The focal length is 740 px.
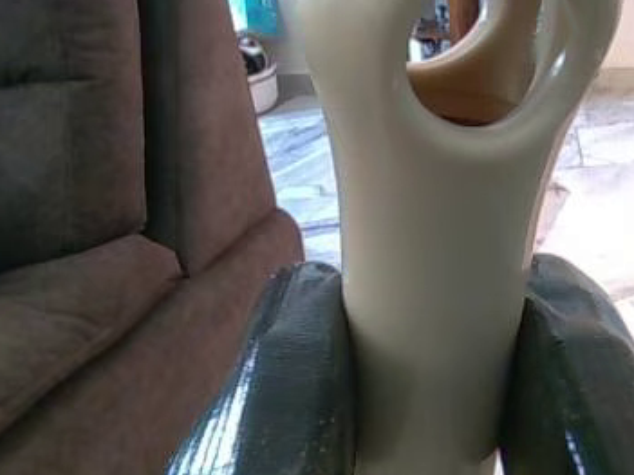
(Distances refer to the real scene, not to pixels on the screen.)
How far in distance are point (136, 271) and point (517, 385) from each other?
788mm

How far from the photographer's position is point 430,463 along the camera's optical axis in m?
0.088

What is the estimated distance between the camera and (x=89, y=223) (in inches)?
32.96

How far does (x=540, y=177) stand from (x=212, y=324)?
2.753ft

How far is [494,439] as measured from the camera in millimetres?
90

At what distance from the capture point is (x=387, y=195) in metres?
0.070

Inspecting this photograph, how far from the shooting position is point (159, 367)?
2.745ft

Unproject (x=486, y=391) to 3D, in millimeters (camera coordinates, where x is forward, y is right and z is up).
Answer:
(82, 19, -17)

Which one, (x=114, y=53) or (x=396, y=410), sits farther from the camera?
(x=114, y=53)

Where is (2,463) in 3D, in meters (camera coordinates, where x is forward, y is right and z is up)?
(0.659, -0.274, -0.199)

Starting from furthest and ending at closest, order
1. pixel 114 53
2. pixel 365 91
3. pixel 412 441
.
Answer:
pixel 114 53, pixel 412 441, pixel 365 91

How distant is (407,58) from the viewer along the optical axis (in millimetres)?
65

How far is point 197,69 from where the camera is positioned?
87.8cm

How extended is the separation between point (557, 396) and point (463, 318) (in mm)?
12

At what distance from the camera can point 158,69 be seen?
860 millimetres

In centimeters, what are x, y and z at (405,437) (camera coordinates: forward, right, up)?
(8.5, 1.0, -2.3)

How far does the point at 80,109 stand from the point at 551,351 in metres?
0.805

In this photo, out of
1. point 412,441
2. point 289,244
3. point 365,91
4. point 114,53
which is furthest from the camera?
point 289,244

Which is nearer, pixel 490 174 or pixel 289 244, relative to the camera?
pixel 490 174

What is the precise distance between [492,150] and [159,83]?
2.741 ft

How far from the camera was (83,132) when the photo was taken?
0.819m

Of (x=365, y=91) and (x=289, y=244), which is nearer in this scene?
(x=365, y=91)
